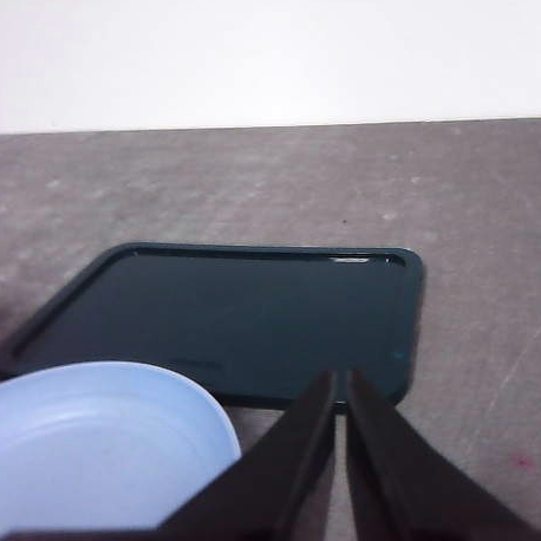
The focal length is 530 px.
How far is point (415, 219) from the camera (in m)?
0.476
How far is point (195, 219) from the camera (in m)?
0.515
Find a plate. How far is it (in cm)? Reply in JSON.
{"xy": [90, 445], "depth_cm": 28.8}
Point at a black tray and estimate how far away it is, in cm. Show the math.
Location: (242, 319)
Edges: (27, 321), (414, 329)
Span in the image = √((414 - 27)² + (329 - 321)²) = 387 px
Physical span ≈ 26.9 cm
Depth = focal length · physical span / span in the image = 530 · 26.9 / 387 = 36.8 cm
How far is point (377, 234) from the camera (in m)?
0.457
